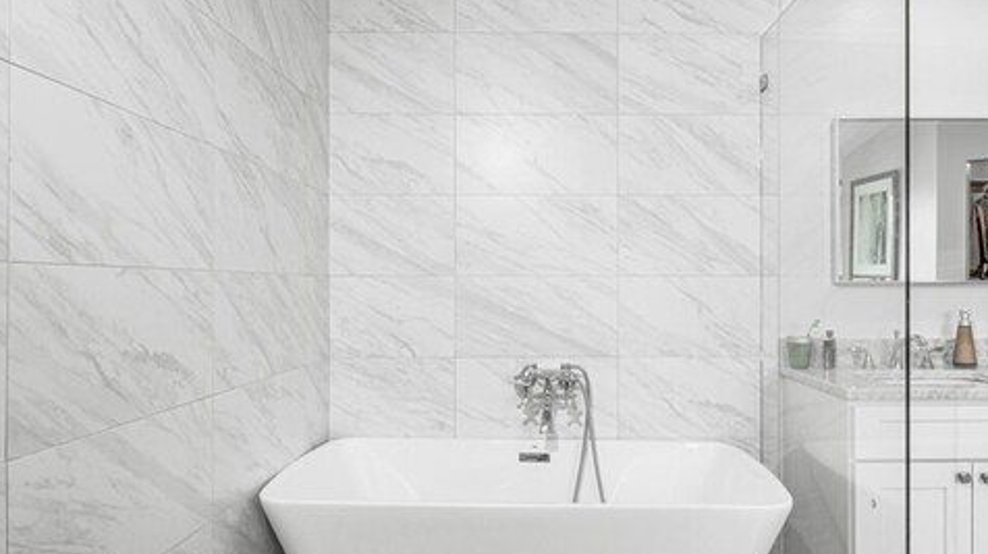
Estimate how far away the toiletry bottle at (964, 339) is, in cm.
258.0
